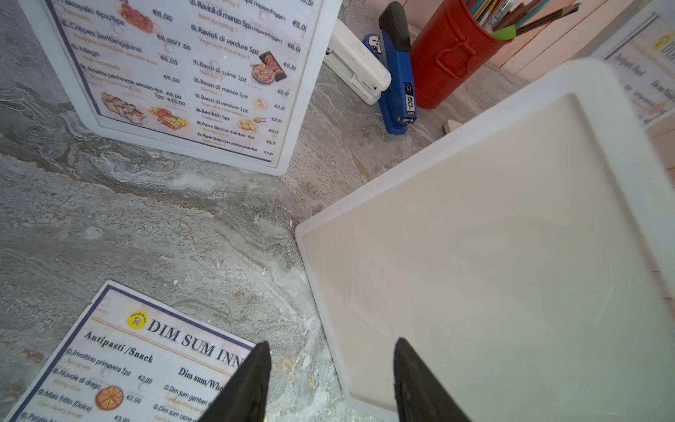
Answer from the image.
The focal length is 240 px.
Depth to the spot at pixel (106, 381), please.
About 16.8 centimetres
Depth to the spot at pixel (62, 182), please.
About 18.5 centimetres
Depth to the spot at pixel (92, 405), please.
About 16.2 centimetres
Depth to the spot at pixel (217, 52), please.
About 15.3 centimetres
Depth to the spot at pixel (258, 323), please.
About 21.2 centimetres
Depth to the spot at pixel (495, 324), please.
About 12.0 centimetres
